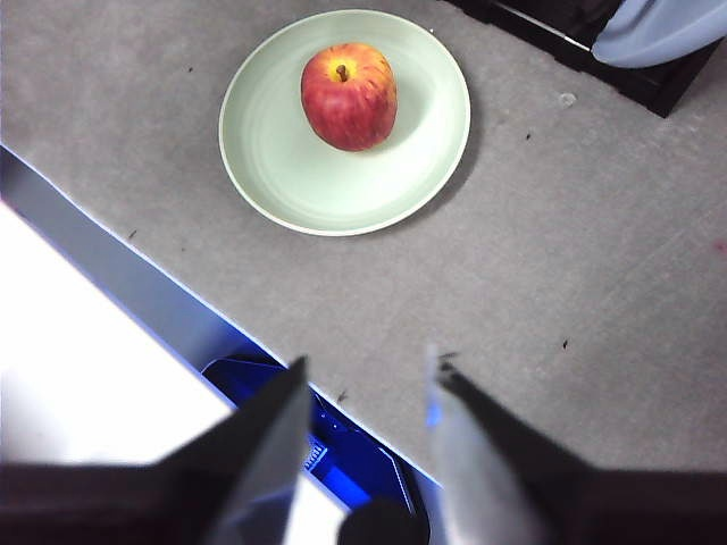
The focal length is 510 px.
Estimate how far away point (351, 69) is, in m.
0.365
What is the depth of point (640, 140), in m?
0.399
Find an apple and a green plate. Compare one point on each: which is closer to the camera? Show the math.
Apple: at (347, 82), depth ≈ 36.1 cm
Green plate: at (314, 187), depth ≈ 41.4 cm
Comparison: 36.1 < 41.4
Answer: apple
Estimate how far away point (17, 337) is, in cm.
40.8
